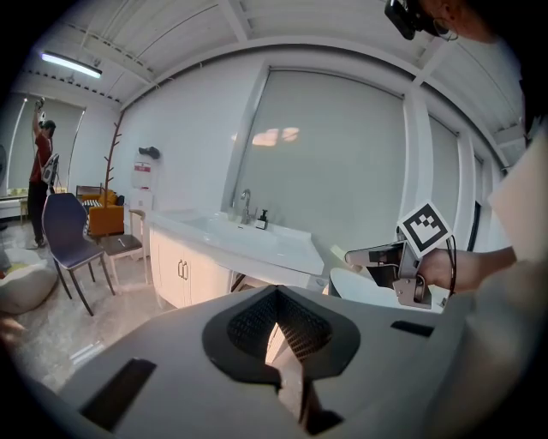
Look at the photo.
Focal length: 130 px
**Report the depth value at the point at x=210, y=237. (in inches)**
Roughly 21.8 in.

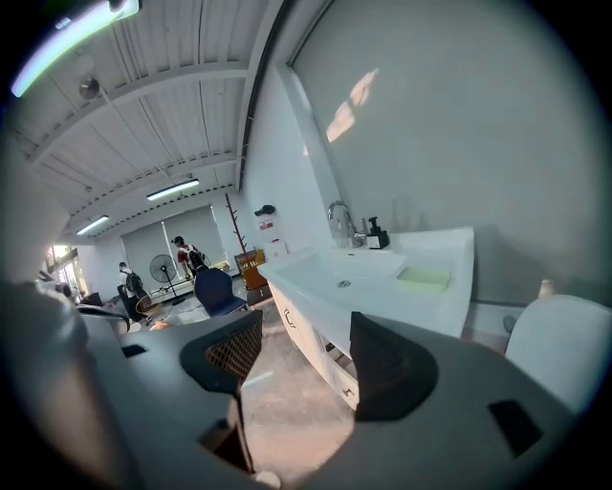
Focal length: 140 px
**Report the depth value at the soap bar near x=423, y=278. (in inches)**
Roughly 11.9 in.

